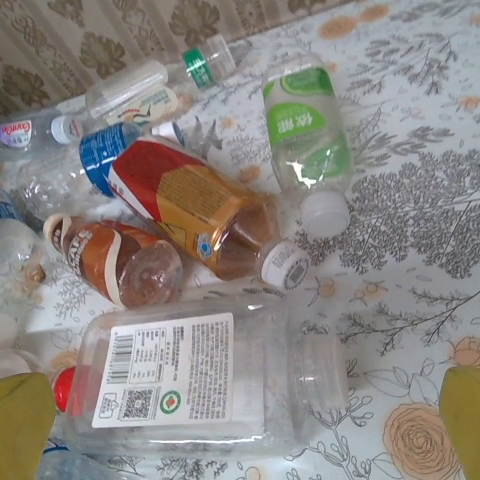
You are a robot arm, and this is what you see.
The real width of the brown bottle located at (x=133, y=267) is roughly 5.1 cm.
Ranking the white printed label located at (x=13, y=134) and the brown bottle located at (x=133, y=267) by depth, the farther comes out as the white printed label.
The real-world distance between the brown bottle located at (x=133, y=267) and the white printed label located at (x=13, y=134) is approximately 30.2 cm.
